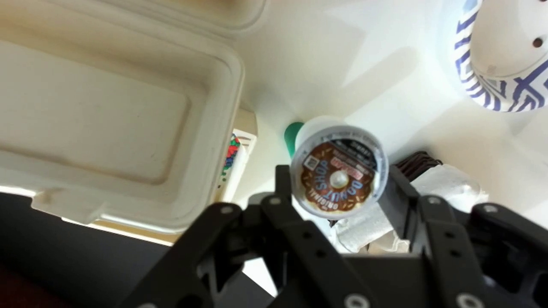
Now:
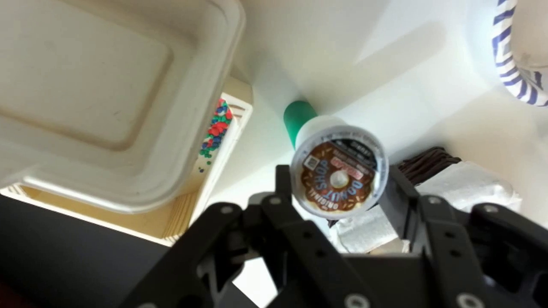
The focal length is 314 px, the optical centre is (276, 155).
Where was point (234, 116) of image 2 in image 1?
[243, 145]
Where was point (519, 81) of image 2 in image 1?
[483, 93]
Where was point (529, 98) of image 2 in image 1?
[494, 106]
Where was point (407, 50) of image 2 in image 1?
[385, 73]
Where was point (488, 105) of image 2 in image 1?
[463, 111]
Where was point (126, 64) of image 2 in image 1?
[156, 115]
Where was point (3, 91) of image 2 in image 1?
[70, 147]
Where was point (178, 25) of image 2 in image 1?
[192, 77]
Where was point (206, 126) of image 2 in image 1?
[222, 163]
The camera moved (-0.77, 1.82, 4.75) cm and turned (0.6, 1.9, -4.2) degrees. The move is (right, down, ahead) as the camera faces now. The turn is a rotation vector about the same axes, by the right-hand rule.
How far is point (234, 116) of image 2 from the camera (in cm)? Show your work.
Match in image 1: (243, 145)
Lens distortion: small
Without the rotation = (243, 145) rotated by (-0.6, -1.9, 4.2) degrees = (233, 145)
Shift in y = 145 − 116 = 29 px
Pixels from centre = 145 − 155 = -10 px
Depth = (focal length × move down − pixels from centre × move ahead) ÷ shift = (314 × 1.82 − (-10) × 4.75) ÷ 29 = (571.48 − (-47.5)) ÷ 29 = 618.98 ÷ 29 = 21.3 cm
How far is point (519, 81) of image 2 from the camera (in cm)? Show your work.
Match in image 1: (483, 93)
Lens distortion: small
Without the rotation = (483, 93) rotated by (-0.6, -1.9, 4.2) degrees = (472, 112)
Shift in x = 472 − 519 = -47 px
Pixels from centre = 472 − 276 = 196 px
Depth = (focal length × move right − pixels from centre × move ahead) ÷ shift = (314 × (-0.77) − 196 × 4.75) ÷ (-47) = (-241.78 − 931) ÷ (-47) = -1172.78 ÷ (-47) = 25.0 cm
